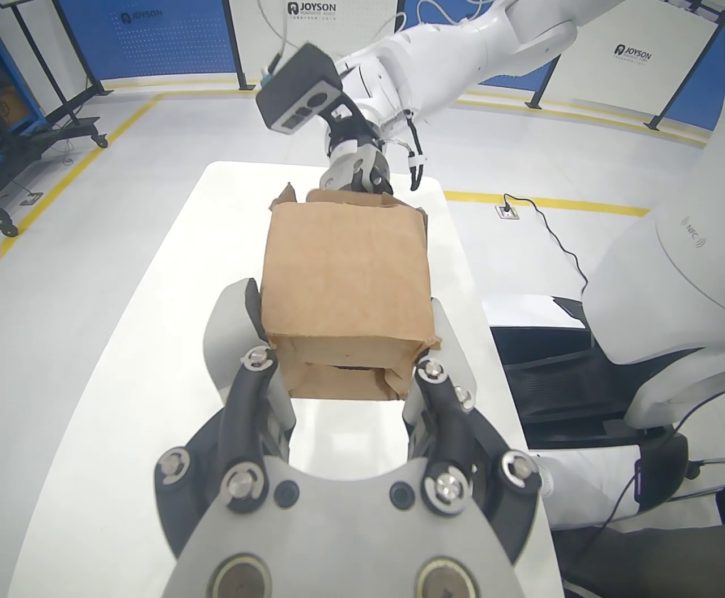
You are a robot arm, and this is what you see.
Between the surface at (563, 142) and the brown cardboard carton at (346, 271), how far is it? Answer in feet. 10.3 ft.
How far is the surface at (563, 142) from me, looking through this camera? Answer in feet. 7.2 ft.
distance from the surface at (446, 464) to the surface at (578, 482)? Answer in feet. 2.4 ft.
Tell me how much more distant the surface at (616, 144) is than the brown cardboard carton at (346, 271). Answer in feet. 7.0 ft.
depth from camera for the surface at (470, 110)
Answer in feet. 8.2 ft.
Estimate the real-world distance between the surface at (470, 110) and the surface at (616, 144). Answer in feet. 4.4 ft.
